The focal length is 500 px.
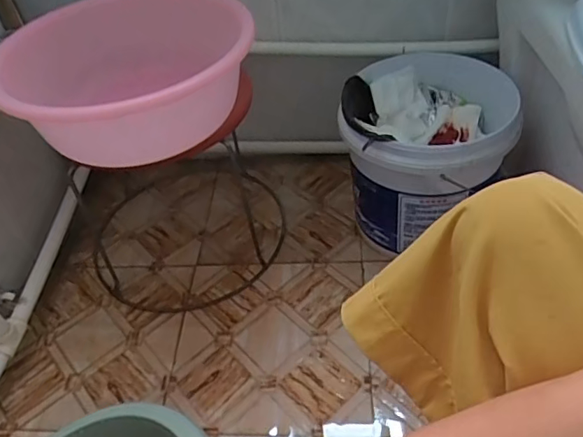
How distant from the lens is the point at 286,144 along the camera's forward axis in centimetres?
102.6

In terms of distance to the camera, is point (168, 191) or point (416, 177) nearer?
point (416, 177)

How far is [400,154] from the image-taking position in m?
0.69

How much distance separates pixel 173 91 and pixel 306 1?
2.011 feet

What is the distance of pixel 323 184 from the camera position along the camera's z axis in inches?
39.93

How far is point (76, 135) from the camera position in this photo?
0.61 meters

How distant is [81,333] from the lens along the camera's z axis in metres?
0.82

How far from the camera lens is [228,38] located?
0.71 metres

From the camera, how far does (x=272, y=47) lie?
85.8 centimetres

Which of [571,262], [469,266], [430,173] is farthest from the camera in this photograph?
[430,173]

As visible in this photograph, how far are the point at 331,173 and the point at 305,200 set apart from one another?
0.287 feet

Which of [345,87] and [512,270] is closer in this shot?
[512,270]

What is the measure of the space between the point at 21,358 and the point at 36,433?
0.13 meters

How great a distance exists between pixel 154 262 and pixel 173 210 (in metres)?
0.13

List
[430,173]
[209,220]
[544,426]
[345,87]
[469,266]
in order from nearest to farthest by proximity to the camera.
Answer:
1. [544,426]
2. [469,266]
3. [430,173]
4. [345,87]
5. [209,220]

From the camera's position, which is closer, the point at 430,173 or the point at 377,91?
the point at 430,173

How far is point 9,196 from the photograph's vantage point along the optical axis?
861 mm

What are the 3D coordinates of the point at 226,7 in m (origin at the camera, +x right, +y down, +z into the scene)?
(-0.090, -0.290, 0.683)

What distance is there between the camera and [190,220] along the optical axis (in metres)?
0.98

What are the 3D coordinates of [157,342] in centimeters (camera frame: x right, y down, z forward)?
(-21.3, 19.7, 80.4)

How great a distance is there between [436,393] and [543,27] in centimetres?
50.4

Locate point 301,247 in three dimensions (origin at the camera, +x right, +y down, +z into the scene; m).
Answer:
(0.018, 0.052, 0.920)

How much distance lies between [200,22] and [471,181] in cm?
45.4
